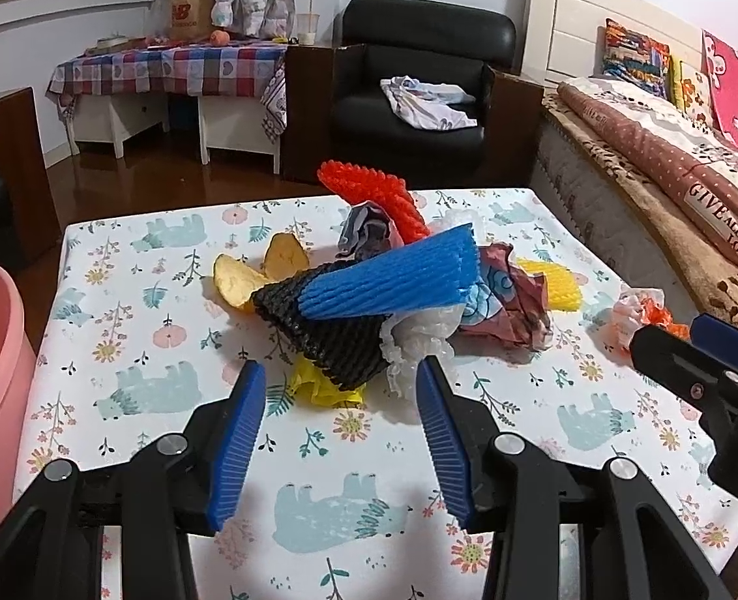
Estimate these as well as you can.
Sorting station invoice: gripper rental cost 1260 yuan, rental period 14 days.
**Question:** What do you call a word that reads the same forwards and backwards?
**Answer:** A word that reads the same in both directions is called a palindrome.

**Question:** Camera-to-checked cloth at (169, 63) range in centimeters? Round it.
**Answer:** 126

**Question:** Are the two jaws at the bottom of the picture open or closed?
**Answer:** Open

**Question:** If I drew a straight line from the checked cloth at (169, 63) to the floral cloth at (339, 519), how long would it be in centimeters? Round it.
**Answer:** 170

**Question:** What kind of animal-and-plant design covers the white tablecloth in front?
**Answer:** Teal bears with flowers and leaves

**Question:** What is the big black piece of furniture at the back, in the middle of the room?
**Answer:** It is a black armchair with a piece of clothing lying on its seat.

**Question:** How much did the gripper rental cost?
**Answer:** 1260 yuan

